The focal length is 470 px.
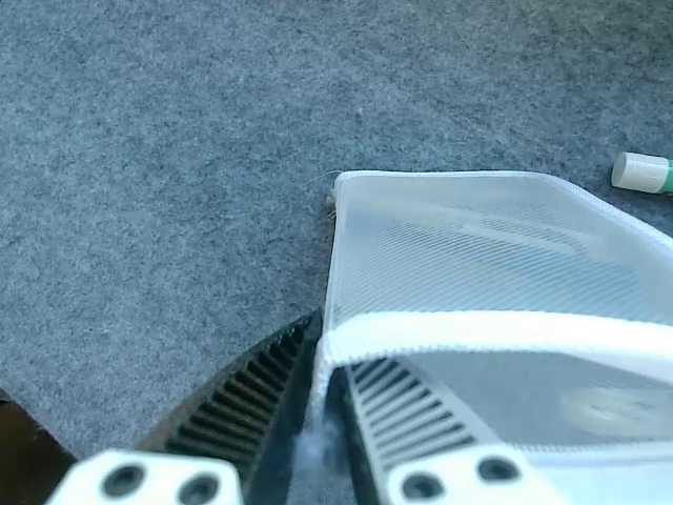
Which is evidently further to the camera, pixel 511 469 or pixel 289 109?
pixel 289 109

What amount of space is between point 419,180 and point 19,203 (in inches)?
10.52

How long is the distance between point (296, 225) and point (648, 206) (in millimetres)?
207

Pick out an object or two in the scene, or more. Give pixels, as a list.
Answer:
- mesh pouch [472,263]

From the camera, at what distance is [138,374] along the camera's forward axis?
11.27 inches

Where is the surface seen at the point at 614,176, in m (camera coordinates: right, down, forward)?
(0.158, -0.044, 0.273)

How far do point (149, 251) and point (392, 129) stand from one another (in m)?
0.174

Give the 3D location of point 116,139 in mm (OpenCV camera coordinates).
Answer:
(-152, -78, 328)

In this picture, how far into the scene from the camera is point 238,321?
0.944ft

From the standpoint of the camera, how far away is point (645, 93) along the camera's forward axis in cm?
29.4

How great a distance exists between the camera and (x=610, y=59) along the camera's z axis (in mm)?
302

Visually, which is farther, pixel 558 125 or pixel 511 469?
pixel 558 125

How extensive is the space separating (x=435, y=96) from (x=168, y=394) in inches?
9.77

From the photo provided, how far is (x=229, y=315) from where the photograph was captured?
0.949 ft

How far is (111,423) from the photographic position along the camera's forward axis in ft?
0.921

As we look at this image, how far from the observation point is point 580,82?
0.987 feet

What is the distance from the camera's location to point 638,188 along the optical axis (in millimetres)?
268
